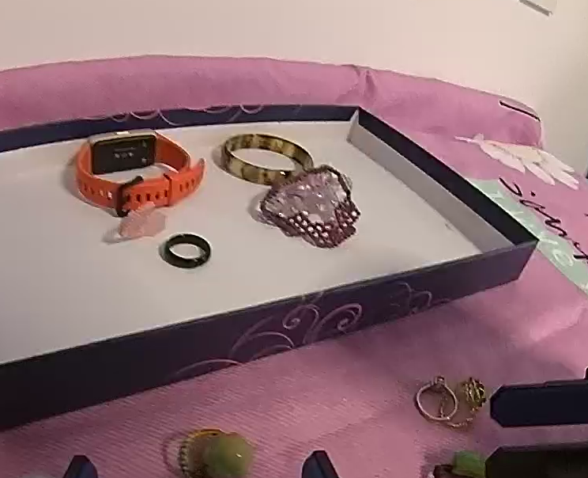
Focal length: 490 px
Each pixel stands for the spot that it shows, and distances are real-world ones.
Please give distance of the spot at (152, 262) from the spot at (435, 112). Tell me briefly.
roughly 0.428 metres
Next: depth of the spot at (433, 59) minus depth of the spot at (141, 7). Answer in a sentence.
It's 0.184 metres farther away.
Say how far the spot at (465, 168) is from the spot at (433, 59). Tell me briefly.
About 0.182 metres, straight-line.
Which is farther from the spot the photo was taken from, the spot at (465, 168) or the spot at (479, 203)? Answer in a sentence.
The spot at (465, 168) is deeper.
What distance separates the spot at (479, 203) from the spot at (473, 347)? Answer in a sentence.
I get 0.119 metres.
